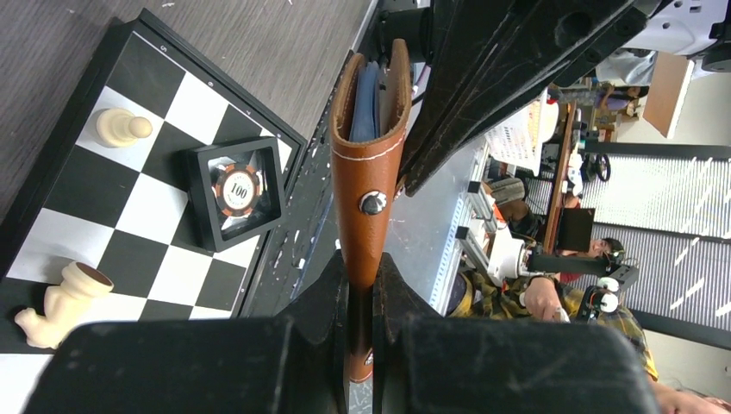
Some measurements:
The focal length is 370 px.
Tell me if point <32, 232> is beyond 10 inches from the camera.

no

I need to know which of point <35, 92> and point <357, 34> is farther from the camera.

point <357, 34>

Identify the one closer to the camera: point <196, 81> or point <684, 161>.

point <196, 81>

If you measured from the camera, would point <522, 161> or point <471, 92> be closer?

point <471, 92>

